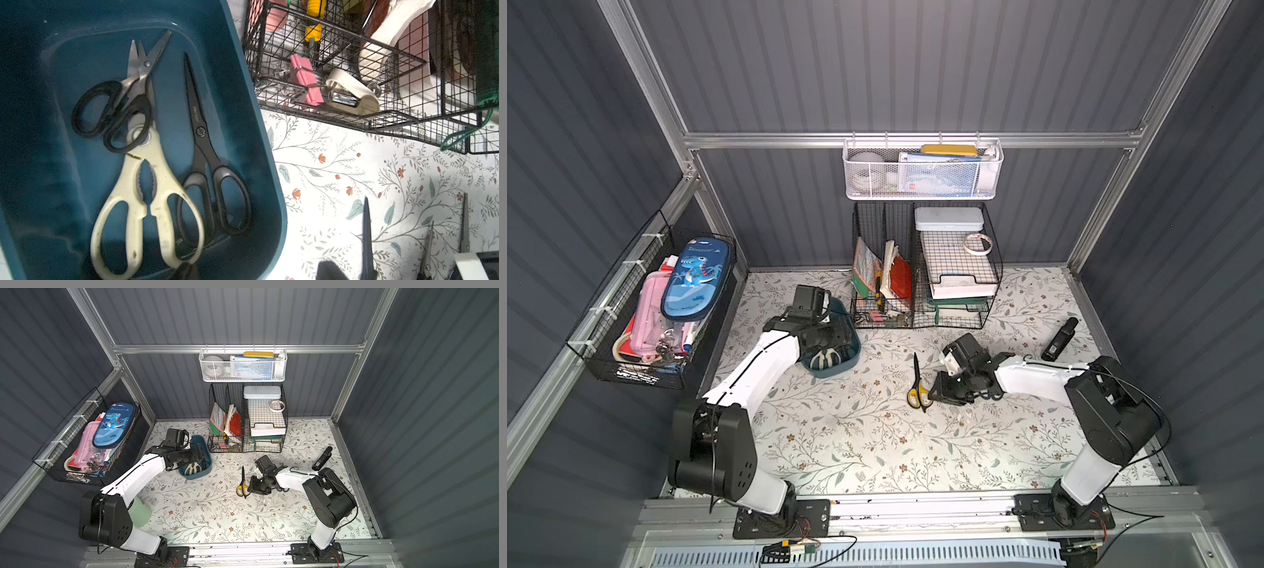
**Question:** How far away is the teal storage box at x=14, y=131 from the hand's fingertips?
[1] 85mm
[2] 346mm
[3] 699mm
[4] 171mm
**Answer:** 4

